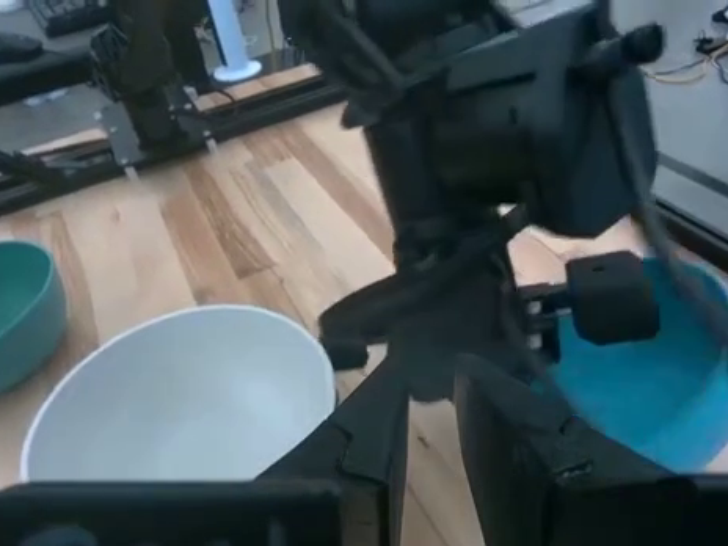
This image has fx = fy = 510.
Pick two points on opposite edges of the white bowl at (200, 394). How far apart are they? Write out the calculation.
True size ≈ 14.8 cm
Edge pixels: (50, 394), (334, 392)
Size in pixels = √((334 − 50)² + (394 − 392)²) = 284 px
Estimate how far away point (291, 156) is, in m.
0.649
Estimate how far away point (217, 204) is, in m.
0.586
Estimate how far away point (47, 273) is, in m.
0.430
